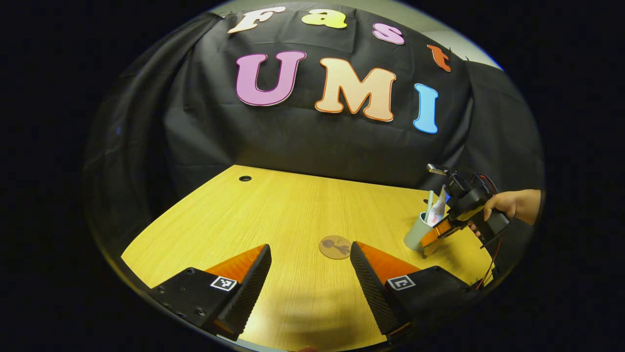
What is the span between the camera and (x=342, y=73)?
1.588 ft

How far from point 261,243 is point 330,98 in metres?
0.614

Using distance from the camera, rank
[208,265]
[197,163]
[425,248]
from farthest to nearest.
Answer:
[197,163] > [425,248] > [208,265]

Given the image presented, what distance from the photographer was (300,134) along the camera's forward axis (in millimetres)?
639

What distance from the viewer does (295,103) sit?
0.562 metres

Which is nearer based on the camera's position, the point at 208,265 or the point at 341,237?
the point at 208,265

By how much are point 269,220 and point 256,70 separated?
650mm

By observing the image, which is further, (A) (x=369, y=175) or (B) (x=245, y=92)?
(A) (x=369, y=175)

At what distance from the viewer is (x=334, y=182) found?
0.714 meters

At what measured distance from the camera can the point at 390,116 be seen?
57.9 cm

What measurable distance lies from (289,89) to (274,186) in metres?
0.448

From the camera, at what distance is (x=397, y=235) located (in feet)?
1.278

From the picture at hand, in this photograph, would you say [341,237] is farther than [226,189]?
No

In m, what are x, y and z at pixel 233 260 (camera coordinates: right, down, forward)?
(-0.065, 0.075, 0.097)

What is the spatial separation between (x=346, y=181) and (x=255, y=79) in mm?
668

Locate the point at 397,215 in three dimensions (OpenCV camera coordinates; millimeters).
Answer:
(307, 154, 499)

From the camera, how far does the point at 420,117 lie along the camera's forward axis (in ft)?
1.861

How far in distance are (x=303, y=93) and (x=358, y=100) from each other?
0.227m

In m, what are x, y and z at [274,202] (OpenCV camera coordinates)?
(-0.132, 0.088, 0.503)

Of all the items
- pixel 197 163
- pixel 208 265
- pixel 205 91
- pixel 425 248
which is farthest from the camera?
pixel 197 163

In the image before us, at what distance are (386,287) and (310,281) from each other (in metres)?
0.247

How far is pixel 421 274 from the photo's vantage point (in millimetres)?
64

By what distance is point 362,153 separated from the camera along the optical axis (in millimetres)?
681
